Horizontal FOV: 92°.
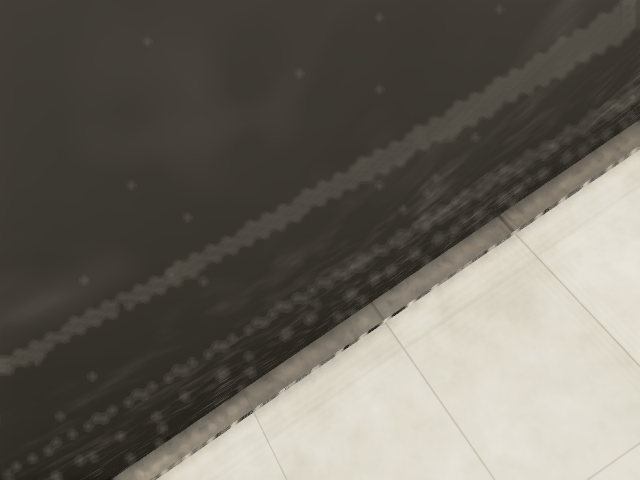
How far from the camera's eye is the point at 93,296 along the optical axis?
0.142 meters

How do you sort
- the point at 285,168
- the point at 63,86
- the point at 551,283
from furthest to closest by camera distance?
the point at 551,283 → the point at 285,168 → the point at 63,86

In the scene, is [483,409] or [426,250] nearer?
[426,250]

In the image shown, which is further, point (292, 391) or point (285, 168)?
point (292, 391)

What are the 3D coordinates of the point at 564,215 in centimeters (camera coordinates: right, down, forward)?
(92.3, -9.2, 117.2)

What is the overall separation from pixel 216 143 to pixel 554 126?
473 millimetres

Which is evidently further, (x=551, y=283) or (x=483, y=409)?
(x=551, y=283)

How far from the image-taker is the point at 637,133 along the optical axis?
120.9 centimetres

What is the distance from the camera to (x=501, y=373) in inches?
42.02

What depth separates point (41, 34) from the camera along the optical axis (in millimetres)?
61

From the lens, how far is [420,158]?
0.231m

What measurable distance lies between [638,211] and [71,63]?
162.0 centimetres

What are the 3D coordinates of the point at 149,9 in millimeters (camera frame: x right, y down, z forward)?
(-37, -50, 67)

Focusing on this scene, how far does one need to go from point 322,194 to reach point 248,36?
0.361 feet

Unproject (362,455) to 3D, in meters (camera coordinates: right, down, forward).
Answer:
(0.146, 0.742, 1.069)

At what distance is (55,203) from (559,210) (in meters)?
1.473

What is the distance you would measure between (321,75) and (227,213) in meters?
0.074

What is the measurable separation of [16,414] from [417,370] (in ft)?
3.671

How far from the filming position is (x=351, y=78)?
120 millimetres

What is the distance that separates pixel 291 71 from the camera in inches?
3.99

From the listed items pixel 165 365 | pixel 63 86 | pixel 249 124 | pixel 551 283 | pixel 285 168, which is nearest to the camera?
pixel 63 86

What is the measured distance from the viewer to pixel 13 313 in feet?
0.400

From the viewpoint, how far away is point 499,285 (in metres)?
1.143
